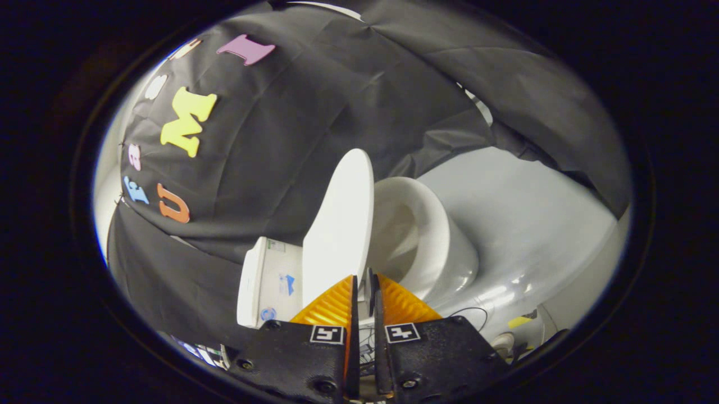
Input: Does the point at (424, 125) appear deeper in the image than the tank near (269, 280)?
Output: yep
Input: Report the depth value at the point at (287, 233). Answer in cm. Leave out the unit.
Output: 127.7
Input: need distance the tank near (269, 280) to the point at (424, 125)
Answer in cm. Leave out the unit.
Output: 102.5
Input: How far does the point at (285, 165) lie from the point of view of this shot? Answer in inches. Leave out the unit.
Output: 34.6
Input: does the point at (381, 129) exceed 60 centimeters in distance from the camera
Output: yep
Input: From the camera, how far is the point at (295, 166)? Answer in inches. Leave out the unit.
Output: 35.6
